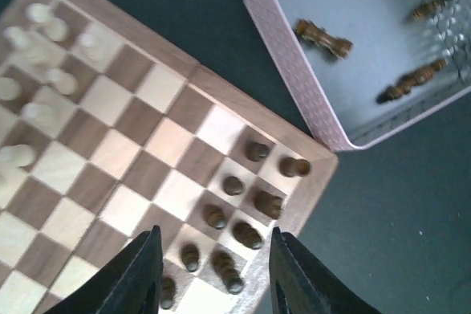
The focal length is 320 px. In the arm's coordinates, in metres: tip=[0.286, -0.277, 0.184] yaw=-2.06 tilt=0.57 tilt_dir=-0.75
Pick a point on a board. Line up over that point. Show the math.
Board: pixel (118, 149)
Where the gripper would land: (187, 201)
Error right in the picture ≈ -0.053 m
Error up in the picture ≈ 0.040 m
Picture right, in the arm's axes = (cos(yaw), sin(yaw)) = (cos(-2.06), sin(-2.06)) = (-0.470, -0.883)
Picture up, in the arm's axes = (-sin(yaw), cos(yaw)) = (0.883, -0.470)
Move = error right × picture right + error up × picture up = -0.053 × (-0.470, -0.883) + 0.040 × (0.883, -0.470) = (0.060, 0.028) m
New position = tip + move = (0.286, -0.277) + (0.060, 0.028) = (0.346, -0.249) m
Length of the move = √(0.060² + 0.028²) = 0.066 m
Lined up before the move (within 0.02 m)? 0.066 ≥ 0.02, so no
